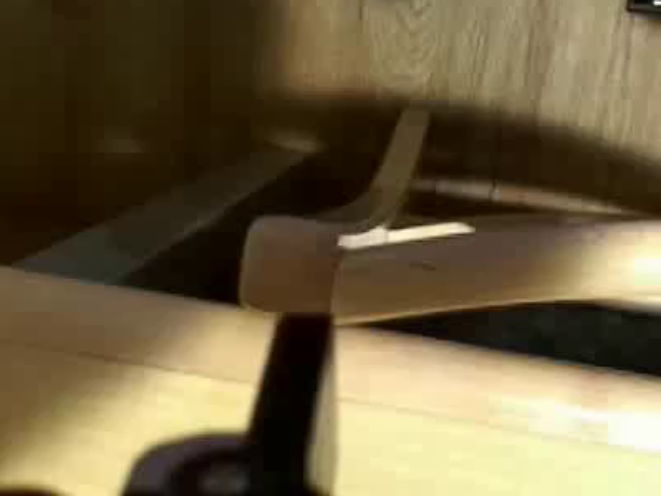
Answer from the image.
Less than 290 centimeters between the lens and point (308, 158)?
Yes.
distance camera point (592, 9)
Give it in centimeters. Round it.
Roughly 130 centimeters.
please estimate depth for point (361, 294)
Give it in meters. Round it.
Roughly 0.41 meters.
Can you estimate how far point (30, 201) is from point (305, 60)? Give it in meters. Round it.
Roughly 0.35 meters.
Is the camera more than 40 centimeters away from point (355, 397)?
Yes.
